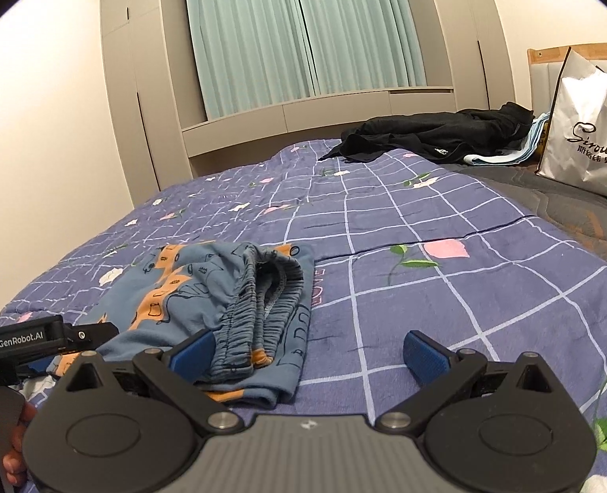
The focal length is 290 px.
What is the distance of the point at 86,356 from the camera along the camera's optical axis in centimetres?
7.0

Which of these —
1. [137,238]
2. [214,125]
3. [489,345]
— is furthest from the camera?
[214,125]

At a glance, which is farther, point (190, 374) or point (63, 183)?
point (63, 183)

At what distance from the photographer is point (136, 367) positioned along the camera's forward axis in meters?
0.073

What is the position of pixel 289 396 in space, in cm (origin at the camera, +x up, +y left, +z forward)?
(-7.0, 0.7, 12.5)

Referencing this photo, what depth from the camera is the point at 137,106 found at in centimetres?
166.1

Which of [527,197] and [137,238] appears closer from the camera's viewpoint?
[527,197]

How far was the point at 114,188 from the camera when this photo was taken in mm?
1741

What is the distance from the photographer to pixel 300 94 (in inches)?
80.84

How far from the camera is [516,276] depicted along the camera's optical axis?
16.8 cm

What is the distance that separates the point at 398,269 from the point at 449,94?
1940 millimetres

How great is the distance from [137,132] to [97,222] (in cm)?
69.5

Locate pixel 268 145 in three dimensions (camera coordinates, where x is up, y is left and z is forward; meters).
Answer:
(0.678, 0.234, 1.884)

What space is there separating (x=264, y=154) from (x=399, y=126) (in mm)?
1196

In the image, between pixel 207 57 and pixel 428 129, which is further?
pixel 207 57

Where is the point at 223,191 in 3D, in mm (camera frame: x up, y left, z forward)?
(155, 225, 796)

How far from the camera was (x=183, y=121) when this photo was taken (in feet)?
5.862

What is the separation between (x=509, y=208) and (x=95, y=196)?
6.725 feet

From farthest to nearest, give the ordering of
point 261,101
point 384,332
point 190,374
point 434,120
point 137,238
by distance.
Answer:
point 261,101 → point 434,120 → point 137,238 → point 384,332 → point 190,374

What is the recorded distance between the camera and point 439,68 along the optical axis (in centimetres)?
167.0

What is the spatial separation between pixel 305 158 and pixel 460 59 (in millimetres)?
1490

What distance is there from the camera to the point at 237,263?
0.688 ft

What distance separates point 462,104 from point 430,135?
118.7 cm
